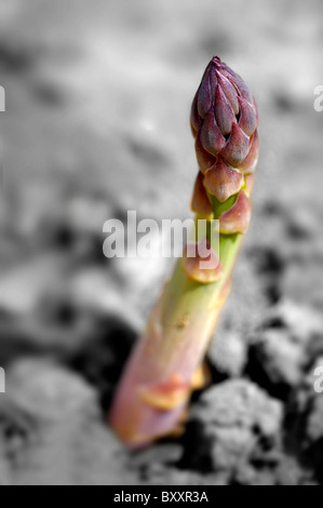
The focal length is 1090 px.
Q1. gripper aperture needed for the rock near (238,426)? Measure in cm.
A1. 2.2

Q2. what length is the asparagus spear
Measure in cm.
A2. 8.6

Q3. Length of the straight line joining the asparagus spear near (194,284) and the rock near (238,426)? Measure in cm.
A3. 3.7

